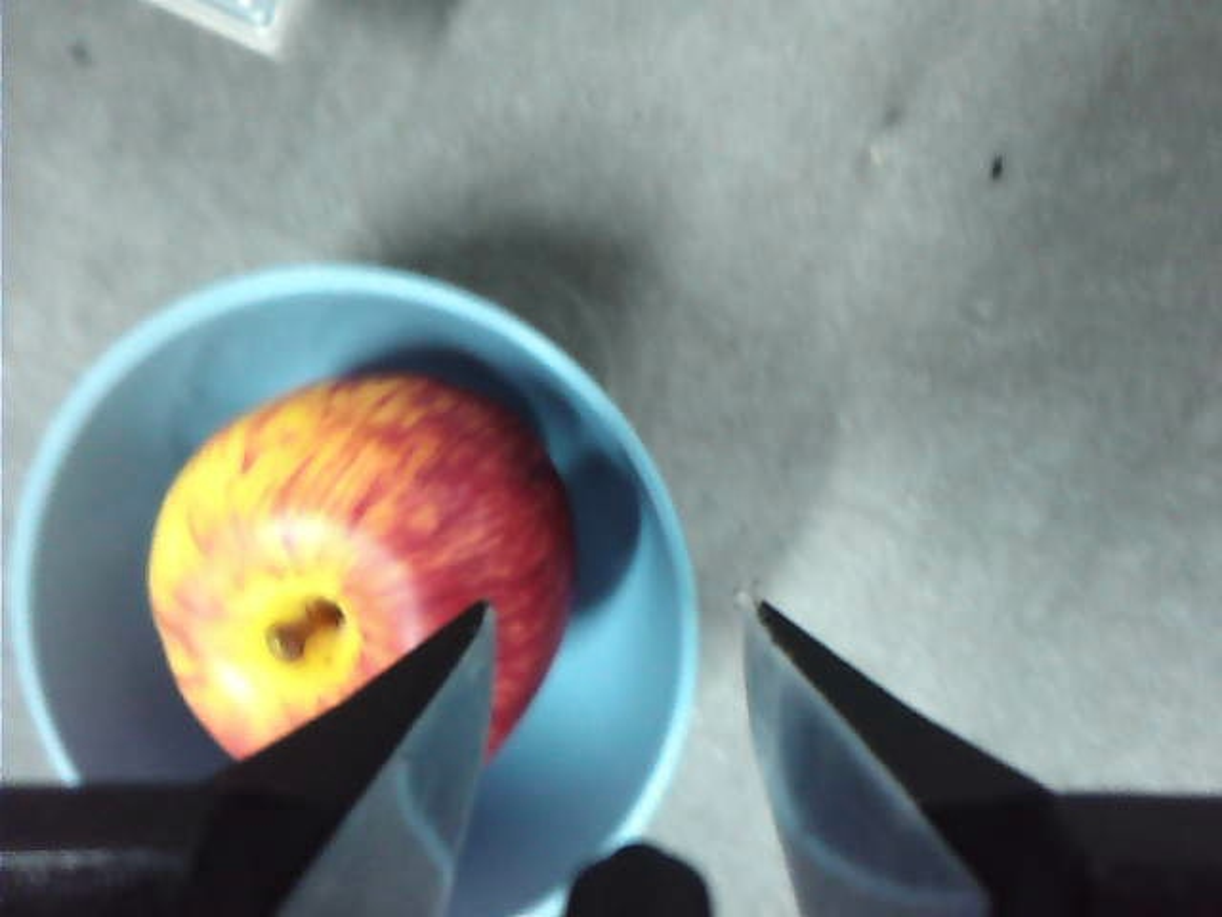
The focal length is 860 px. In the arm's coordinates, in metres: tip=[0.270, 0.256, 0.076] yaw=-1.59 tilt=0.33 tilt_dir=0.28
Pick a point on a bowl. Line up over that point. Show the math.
Bowl: pixel (659, 554)
Where the gripper would land: (644, 571)
Offset right in the image ≈ 0.003 m
Offset up in the image ≈ 0.006 m
Image right, in the arm's axes = (cos(yaw), sin(yaw)) = (cos(-1.59), sin(-1.59)) = (-0.019, -1.000)
Image up, in the arm's axes = (-sin(yaw), cos(yaw)) = (1.000, -0.019)
Move = offset right * image right + offset up * image up = 0.003 * (-0.019, -1.000) + 0.006 * (1.000, -0.019) = (0.006, -0.003) m
Goal = tip + move = (0.270, 0.256) + (0.006, -0.003) = (0.276, 0.253) m
Length of the move = sqrt(0.006^2 + (-0.003)^2) = 0.007 m
Lined up before moving (within 0.02 m)? 0.007 < 0.02, so yes
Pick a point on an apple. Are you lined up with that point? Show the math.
Apple: pixel (365, 562)
Where the gripper would land: (644, 571)
Offset right in the image ≈ -0.043 m
Offset up in the image ≈ 0.008 m
Image right, in the arm's axes = (cos(yaw), sin(yaw)) = (cos(-1.59), sin(-1.59)) = (-0.019, -1.000)
Image up, in the arm's axes = (-sin(yaw), cos(yaw)) = (1.000, -0.019)
Move = offset right * image right + offset up * image up = -0.043 * (-0.019, -1.000) + 0.008 * (1.000, -0.019) = (0.009, 0.043) m
Goal = tip + move = (0.270, 0.256) + (0.009, 0.043) = (0.279, 0.299) m
Length of the move = sqrt(0.009^2 + 0.043^2) = 0.044 m
Lined up (within 0.02 m)? 0.044 >= 0.02, so no
